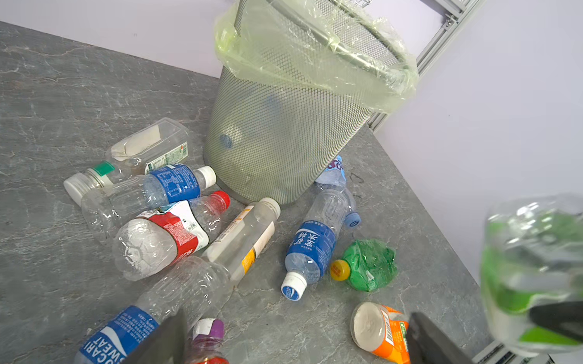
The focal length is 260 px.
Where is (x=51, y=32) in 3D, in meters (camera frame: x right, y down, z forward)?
(-0.451, -0.263, 0.488)

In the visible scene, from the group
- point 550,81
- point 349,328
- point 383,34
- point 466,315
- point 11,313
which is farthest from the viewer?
point 550,81

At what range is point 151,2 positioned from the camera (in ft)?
1.689

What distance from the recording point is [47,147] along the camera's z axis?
354mm

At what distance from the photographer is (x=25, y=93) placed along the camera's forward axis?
0.387 meters

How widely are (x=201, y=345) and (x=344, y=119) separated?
0.965ft

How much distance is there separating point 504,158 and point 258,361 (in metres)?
0.752

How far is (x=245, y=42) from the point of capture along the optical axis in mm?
298

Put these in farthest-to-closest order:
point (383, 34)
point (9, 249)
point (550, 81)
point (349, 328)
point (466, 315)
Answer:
1. point (550, 81)
2. point (466, 315)
3. point (383, 34)
4. point (349, 328)
5. point (9, 249)

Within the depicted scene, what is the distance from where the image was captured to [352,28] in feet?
1.499

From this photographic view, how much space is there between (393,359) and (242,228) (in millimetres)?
286

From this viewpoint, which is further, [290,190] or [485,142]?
[485,142]

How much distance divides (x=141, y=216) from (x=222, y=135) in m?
0.170

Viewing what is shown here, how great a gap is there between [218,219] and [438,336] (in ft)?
1.049

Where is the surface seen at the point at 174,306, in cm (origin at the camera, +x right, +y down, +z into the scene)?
(-11.5, 11.4, 25.5)

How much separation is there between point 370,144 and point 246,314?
67.5 cm

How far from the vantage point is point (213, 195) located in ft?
1.301

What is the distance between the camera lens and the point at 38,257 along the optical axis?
0.277 metres

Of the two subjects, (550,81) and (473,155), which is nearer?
(550,81)

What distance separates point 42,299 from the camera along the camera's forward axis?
25.9 centimetres

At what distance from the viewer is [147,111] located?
48.1cm

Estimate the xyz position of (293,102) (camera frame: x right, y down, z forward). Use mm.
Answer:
(3, -90, 317)

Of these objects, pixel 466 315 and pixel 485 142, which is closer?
pixel 466 315
